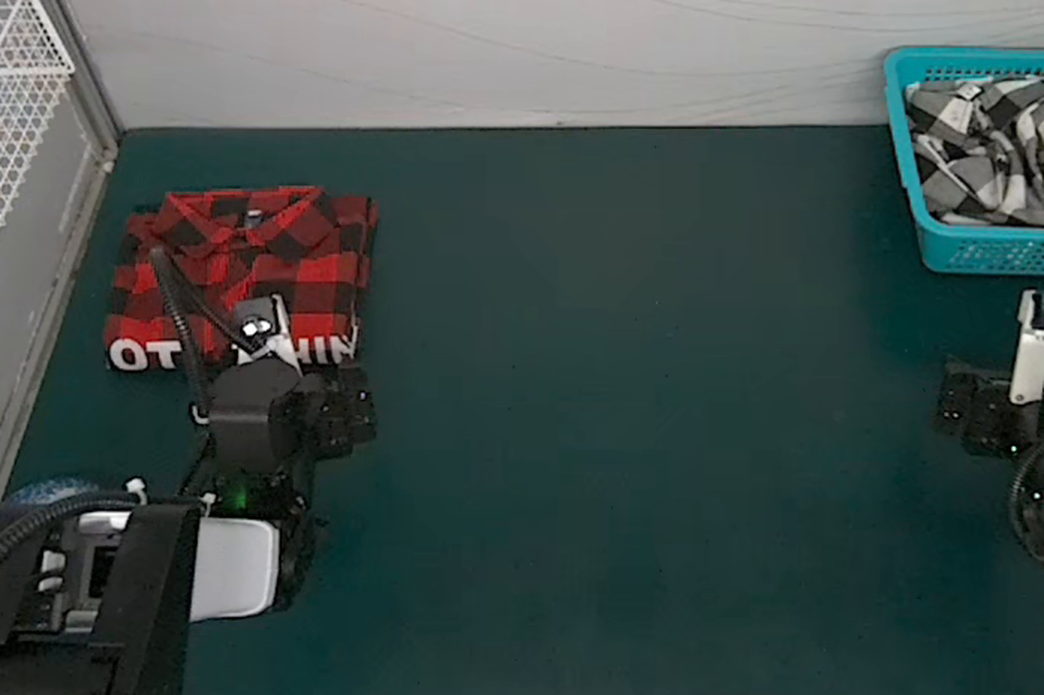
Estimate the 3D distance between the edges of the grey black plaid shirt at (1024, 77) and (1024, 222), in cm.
15.6
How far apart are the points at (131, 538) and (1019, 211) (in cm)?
88.2
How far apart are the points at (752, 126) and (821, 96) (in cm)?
8.7
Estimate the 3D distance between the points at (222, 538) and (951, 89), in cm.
89.2
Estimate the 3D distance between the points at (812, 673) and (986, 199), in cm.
49.5
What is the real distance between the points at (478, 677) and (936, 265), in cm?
59.0
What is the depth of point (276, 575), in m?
0.70
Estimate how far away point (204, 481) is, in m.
0.75
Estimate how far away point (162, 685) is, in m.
0.48
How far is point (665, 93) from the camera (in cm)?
127.4
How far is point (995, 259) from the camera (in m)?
1.08
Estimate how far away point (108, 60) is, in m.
1.21
